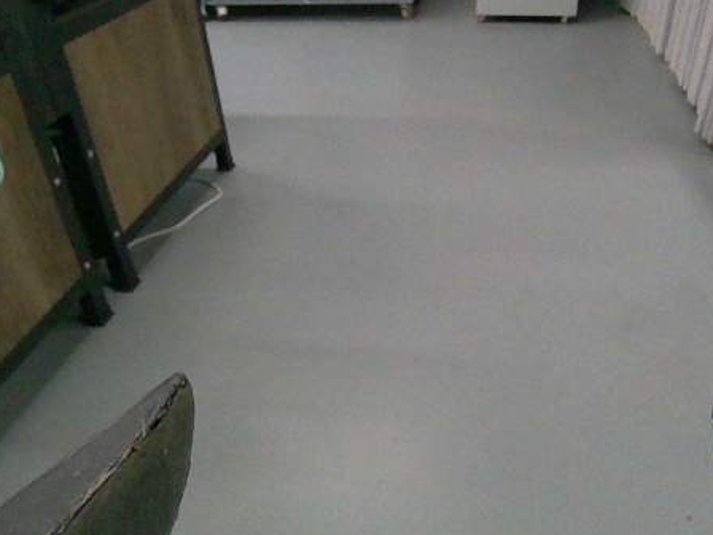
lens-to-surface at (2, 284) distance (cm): 104.2
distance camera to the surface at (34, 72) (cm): 107.5
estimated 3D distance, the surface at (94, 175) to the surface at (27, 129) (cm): 16.1
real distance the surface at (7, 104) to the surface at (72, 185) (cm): 21.1
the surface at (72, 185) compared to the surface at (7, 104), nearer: surface at (7, 104)
